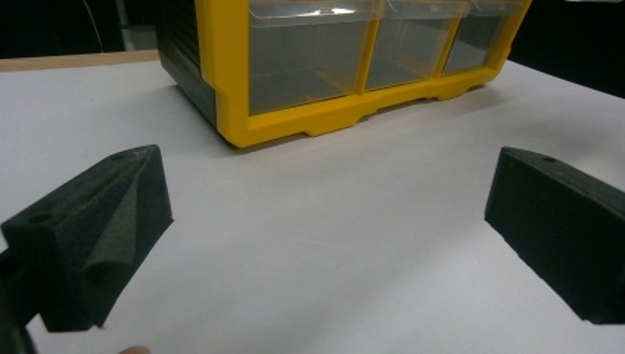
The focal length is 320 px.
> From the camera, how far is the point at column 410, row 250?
approximately 19.2 centimetres
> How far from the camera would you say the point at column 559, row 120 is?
approximately 38.3 centimetres
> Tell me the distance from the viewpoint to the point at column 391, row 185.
approximately 24.1 centimetres
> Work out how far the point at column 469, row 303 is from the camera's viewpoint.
approximately 16.8 centimetres
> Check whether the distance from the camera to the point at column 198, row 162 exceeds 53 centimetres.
no
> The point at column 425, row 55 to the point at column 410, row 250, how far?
approximately 22.6 centimetres
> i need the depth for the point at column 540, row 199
approximately 7.5 centimetres
